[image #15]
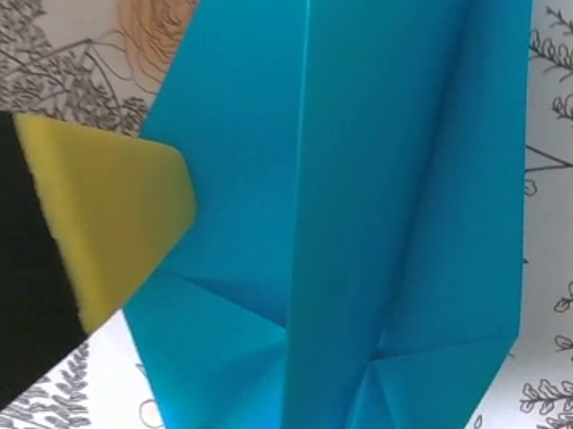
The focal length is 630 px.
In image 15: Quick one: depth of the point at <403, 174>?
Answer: 4.6 inches
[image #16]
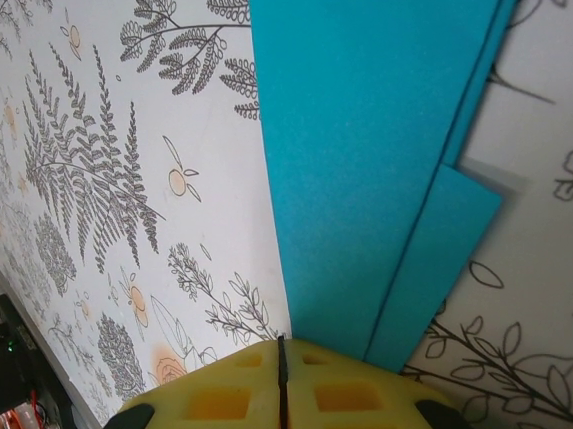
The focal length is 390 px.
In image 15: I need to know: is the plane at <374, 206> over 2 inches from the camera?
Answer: yes
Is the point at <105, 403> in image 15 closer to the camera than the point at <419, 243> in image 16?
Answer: no
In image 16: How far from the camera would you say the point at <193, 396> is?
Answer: 2.6 inches
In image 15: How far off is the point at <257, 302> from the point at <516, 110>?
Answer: 2.4 inches
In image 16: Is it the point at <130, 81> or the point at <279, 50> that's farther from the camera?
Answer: the point at <130, 81>
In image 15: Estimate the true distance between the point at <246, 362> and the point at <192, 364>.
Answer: 0.5 inches
